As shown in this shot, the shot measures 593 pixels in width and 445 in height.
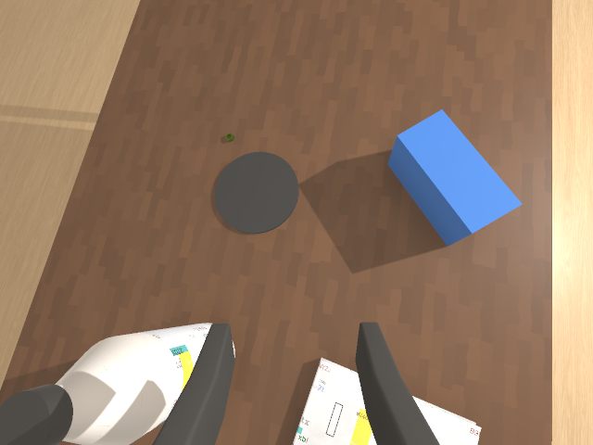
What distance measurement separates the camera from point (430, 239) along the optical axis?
0.34m

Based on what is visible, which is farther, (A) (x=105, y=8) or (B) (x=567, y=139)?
(A) (x=105, y=8)

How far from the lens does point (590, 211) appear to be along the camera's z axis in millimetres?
1058

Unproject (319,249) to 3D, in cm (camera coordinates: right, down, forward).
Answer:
(2.6, 3.1, 35.2)

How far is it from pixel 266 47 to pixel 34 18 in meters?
2.02

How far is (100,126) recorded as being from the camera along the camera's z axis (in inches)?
17.23

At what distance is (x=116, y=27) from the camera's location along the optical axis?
5.157 feet

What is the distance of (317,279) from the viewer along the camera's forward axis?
345 millimetres

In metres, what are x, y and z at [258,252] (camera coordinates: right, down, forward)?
(-0.044, 0.035, 0.362)

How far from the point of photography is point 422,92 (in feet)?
1.25

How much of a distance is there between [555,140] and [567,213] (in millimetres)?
275

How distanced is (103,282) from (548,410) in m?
0.48

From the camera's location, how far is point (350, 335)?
1.069 feet

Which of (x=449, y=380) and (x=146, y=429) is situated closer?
(x=146, y=429)

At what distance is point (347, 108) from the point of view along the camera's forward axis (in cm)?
39.1

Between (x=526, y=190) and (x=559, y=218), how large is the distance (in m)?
0.97

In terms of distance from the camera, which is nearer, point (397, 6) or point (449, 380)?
point (449, 380)
